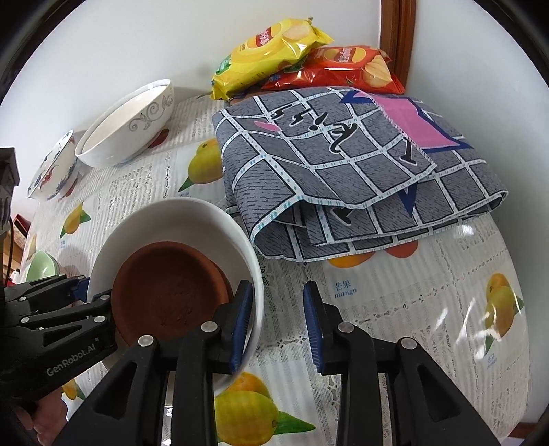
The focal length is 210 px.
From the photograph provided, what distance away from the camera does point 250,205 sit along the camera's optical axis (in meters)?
0.11

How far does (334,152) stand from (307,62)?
0.585ft

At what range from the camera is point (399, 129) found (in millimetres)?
162

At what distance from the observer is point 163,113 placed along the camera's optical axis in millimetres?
227

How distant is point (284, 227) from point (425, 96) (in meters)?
0.43

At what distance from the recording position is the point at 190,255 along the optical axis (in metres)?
0.11

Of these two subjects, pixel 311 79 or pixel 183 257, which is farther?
pixel 311 79

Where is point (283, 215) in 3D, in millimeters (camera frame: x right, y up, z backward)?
(3, 12, -140)

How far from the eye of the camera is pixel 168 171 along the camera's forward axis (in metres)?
0.21

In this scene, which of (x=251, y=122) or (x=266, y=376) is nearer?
(x=266, y=376)

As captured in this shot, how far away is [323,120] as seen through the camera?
0.17m

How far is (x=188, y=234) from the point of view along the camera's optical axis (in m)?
0.13

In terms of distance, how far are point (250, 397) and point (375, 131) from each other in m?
0.24

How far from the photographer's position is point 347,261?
0.15 m

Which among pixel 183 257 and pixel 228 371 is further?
pixel 183 257

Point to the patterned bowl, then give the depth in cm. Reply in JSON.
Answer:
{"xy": [127, 127], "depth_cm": 18.6}

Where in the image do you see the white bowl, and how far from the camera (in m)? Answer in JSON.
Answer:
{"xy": [178, 219], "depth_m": 0.127}

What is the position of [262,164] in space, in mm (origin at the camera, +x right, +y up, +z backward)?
(-9, 40, -117)

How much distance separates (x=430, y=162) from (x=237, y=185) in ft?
0.54
